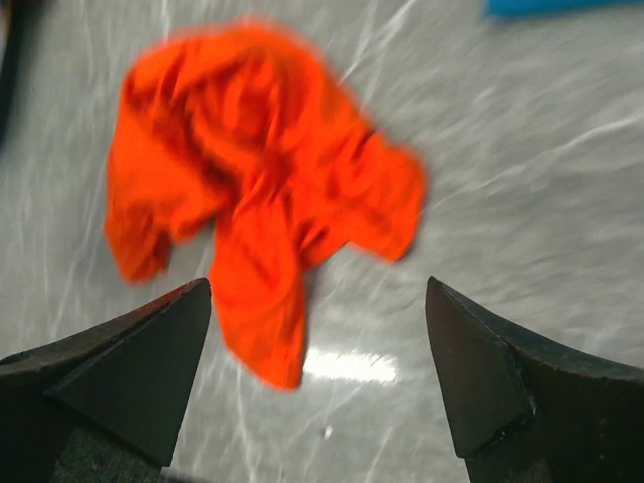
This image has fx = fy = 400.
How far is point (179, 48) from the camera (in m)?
0.346
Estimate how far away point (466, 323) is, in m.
0.101
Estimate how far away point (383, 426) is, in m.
0.322
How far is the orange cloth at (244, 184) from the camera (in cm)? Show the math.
Actual span: about 25.0 cm
Opposite edges: (123, 87), (331, 254)
Span in the image = sqrt((331 - 123)^2 + (254 - 87)^2) = 267 px
Depth = focal length * actual span / span in the image = 400 * 25.0 / 267 = 37.5 cm
